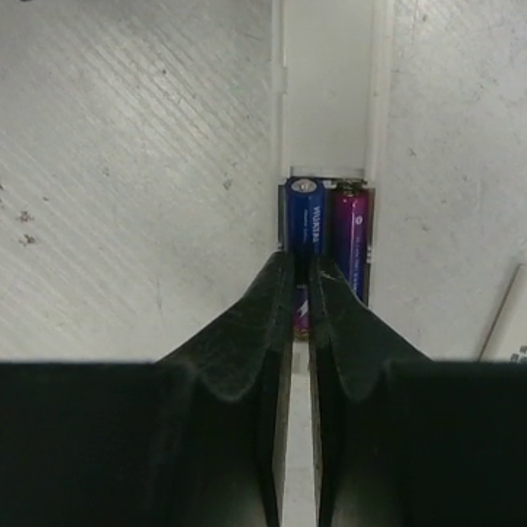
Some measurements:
Query: Measure how far the blue battery at pixel <306, 195> is from the gripper's fingertips.
Result: 2 cm
